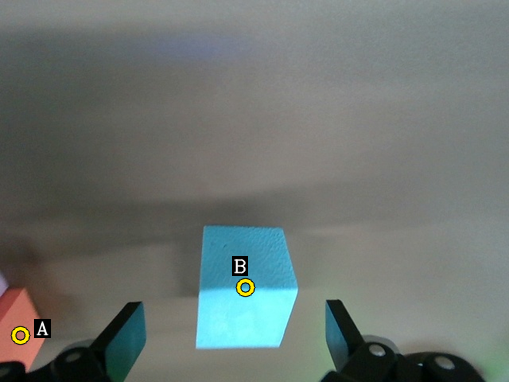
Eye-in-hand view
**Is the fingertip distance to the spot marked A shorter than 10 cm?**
No

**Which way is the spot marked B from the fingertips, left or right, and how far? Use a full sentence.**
The left-right offset of the spot marked B with respect to the end effector is 0.5 cm right.

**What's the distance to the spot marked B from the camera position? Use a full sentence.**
The depth of the spot marked B is 17.6 cm.

